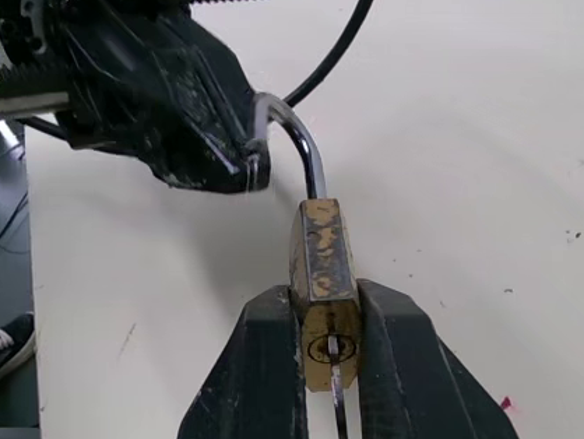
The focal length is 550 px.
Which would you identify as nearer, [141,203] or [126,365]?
[126,365]

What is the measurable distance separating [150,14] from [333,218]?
0.266ft

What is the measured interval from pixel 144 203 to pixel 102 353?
0.09m

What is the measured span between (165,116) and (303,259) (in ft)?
0.15

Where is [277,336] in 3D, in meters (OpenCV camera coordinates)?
(-0.002, 0.016, 0.076)

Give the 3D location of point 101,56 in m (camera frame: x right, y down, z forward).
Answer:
(-0.045, -0.038, 0.130)

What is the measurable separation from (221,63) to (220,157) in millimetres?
31

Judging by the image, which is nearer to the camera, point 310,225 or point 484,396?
point 484,396

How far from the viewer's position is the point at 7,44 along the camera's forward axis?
149mm

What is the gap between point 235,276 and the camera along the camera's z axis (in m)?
0.24

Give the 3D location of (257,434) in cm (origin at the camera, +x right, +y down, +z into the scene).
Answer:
(-0.4, 2.5, 6.2)

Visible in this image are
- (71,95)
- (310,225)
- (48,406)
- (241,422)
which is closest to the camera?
(241,422)

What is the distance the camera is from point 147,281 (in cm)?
24.8

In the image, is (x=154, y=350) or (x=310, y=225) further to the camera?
(x=154, y=350)

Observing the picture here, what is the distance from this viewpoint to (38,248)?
0.905 ft

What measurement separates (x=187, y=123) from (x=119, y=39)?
1.45 inches

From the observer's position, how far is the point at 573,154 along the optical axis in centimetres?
24.6

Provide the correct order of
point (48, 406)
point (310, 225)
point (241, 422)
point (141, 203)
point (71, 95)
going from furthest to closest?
point (141, 203) → point (48, 406) → point (71, 95) → point (310, 225) → point (241, 422)

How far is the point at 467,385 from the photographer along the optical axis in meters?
0.07

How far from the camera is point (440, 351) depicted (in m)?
0.07

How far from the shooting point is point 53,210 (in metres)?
0.29

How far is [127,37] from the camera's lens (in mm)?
131

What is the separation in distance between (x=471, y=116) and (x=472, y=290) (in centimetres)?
10.1
